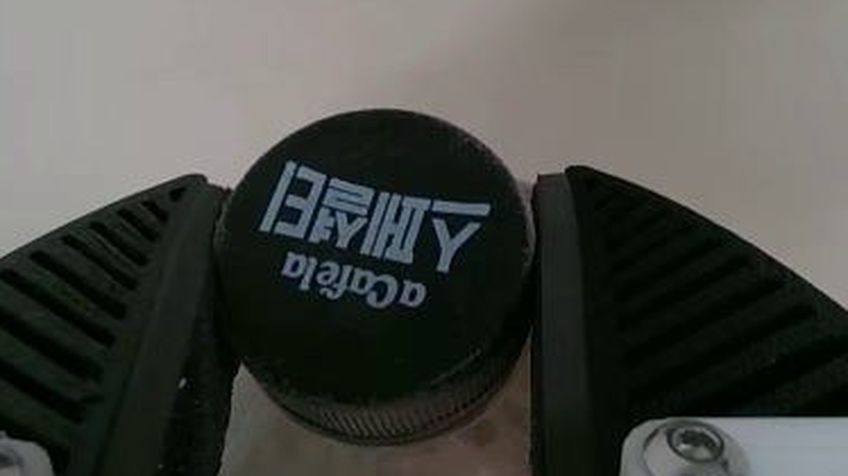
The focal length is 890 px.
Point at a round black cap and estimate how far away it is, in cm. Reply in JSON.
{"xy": [375, 239], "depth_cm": 11.1}
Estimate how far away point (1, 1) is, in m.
0.338
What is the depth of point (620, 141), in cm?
28.9
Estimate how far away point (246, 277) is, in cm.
10.9
